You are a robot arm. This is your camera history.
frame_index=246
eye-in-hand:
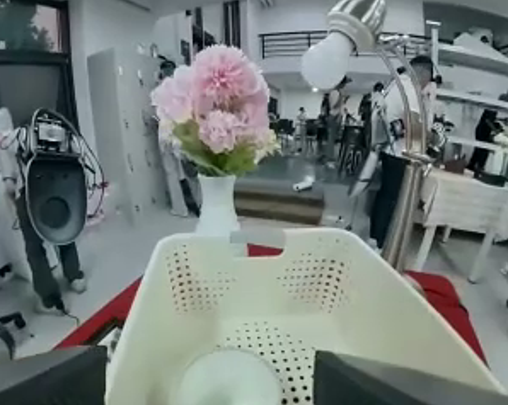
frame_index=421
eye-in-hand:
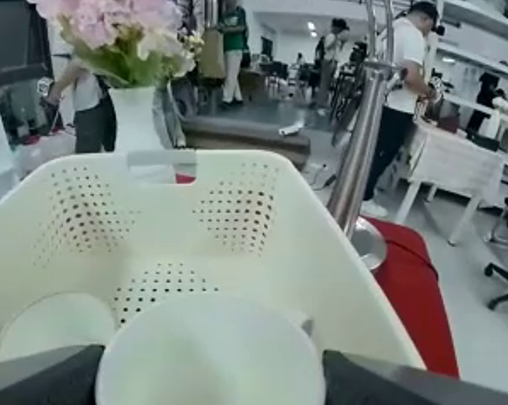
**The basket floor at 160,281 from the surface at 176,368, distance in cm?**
About 21 cm.

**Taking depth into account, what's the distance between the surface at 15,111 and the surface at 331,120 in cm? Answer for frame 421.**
About 413 cm.

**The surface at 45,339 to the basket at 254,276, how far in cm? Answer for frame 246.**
About 153 cm.

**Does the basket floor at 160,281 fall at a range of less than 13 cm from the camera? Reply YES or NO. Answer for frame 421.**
NO.

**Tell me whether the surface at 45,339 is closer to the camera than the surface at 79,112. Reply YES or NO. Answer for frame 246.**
YES.

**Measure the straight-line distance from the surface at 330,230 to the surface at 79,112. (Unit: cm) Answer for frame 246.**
About 314 cm.

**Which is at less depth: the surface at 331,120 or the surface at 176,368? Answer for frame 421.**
The surface at 176,368.

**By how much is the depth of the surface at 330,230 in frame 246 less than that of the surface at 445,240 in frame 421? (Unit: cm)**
149 cm.

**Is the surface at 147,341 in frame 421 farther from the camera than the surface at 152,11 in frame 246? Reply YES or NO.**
NO.

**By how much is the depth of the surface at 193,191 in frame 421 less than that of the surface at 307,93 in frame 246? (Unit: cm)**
484 cm.

